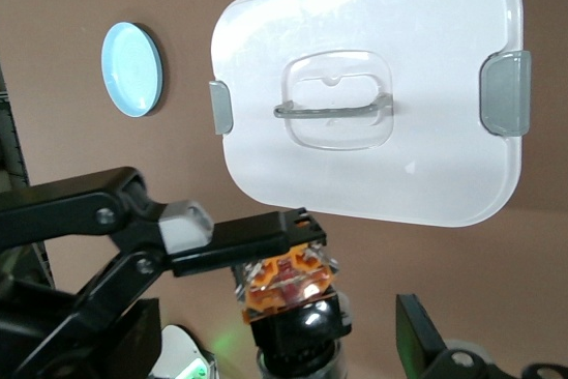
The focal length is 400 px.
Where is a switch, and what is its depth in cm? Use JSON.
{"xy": [287, 282], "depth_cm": 15.8}
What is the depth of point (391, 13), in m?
0.339
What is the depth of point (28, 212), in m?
0.150
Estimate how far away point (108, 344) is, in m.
0.116
